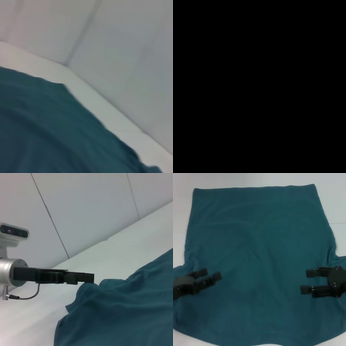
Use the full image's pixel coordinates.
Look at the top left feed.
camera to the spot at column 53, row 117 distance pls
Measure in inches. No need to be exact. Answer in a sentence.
The spot at column 53, row 117 sits 21 in from the camera.
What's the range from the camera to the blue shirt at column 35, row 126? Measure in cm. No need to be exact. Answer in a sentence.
Seen from the camera, the blue shirt at column 35, row 126 lies at a depth of 44 cm.
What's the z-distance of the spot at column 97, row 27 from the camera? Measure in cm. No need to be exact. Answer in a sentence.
Measured from the camera, the spot at column 97, row 27 is 118 cm away.
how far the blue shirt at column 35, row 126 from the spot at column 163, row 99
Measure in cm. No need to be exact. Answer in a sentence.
The vector from the blue shirt at column 35, row 126 to the spot at column 163, row 99 has a length of 63 cm.
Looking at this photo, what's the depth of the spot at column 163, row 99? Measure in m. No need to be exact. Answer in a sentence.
Relative to the camera, the spot at column 163, row 99 sits at a depth of 0.90 m.
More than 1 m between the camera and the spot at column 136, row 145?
no
